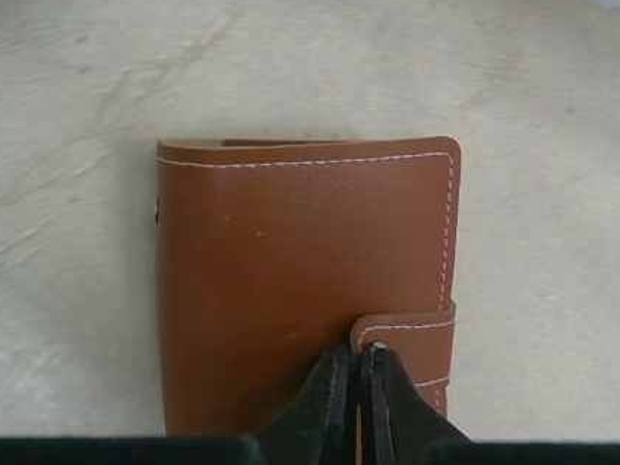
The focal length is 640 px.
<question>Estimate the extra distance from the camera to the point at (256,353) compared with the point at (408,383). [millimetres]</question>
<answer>by 35 millimetres</answer>
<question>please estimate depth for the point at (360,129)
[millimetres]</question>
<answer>Close to 153 millimetres.</answer>
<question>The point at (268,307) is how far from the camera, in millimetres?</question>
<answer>Roughly 138 millimetres from the viewpoint.</answer>
